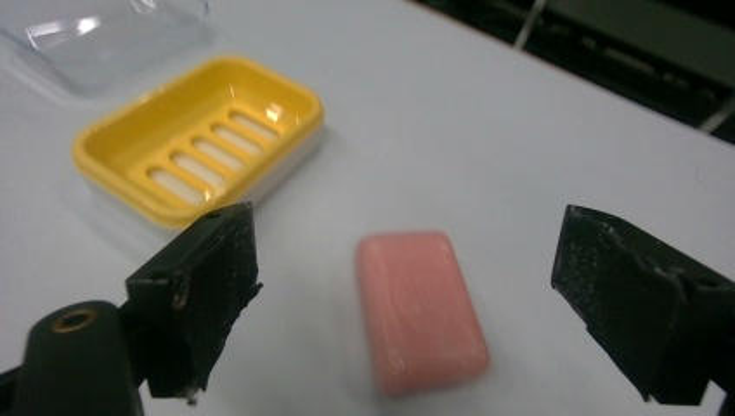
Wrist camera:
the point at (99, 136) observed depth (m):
0.210
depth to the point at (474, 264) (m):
0.236
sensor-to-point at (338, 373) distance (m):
0.184
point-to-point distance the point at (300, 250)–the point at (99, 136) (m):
0.129
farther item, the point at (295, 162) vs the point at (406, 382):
point at (295, 162)
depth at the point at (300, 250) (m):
0.222
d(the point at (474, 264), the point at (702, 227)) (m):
0.202
